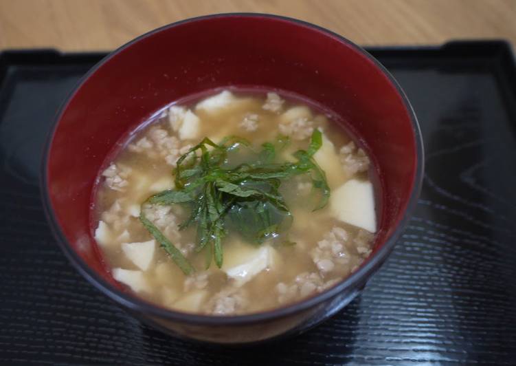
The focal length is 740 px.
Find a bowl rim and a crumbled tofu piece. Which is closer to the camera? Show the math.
Bowl rim: at (246, 318), depth ≈ 18.6 cm
Crumbled tofu piece: at (247, 261), depth ≈ 22.9 cm
Compare the depths: 18.6 < 22.9
Closer: bowl rim
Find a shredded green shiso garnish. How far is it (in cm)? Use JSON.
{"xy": [234, 194], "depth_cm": 23.4}
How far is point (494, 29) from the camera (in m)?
0.319
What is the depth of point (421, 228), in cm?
25.3
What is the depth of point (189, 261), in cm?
23.1
